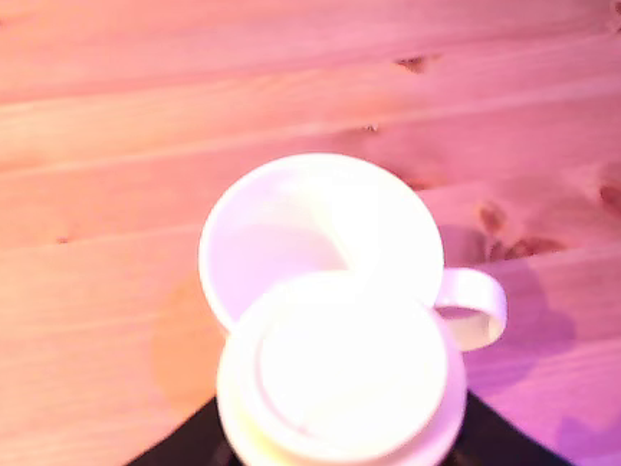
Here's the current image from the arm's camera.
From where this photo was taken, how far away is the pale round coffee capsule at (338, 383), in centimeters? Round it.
~8 cm.

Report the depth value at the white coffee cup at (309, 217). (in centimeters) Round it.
~24 cm.

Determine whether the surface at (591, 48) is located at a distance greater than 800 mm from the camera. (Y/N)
N.

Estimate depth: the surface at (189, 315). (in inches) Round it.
~12 in.

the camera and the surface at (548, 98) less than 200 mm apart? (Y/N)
N.

